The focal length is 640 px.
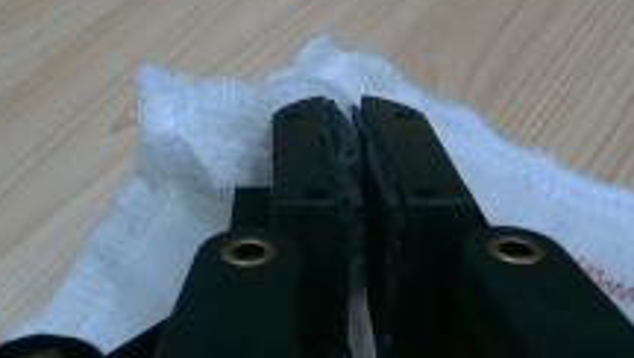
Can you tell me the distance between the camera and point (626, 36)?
21.3cm

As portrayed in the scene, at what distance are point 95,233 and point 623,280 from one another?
0.460ft

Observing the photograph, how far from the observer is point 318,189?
0.084 metres

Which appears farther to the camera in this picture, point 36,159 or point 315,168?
point 36,159

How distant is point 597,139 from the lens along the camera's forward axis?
192mm

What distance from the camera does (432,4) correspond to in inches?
8.72

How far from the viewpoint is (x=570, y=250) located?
170 millimetres

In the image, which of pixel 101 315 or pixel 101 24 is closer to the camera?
pixel 101 315

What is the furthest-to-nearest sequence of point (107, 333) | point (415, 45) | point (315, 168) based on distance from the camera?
1. point (415, 45)
2. point (107, 333)
3. point (315, 168)

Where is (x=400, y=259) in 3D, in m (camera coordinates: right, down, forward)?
(0.011, 0.010, 0.082)

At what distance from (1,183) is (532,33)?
0.575ft

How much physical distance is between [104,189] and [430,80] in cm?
10.6

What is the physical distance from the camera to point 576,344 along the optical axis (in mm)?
61

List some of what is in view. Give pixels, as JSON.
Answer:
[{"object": "cloth", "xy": [177, 127]}]

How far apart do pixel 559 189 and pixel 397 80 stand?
57mm

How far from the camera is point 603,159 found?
0.618ft

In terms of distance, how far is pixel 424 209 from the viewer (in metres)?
0.082

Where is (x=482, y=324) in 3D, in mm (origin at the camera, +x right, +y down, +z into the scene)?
(18, 16, 70)
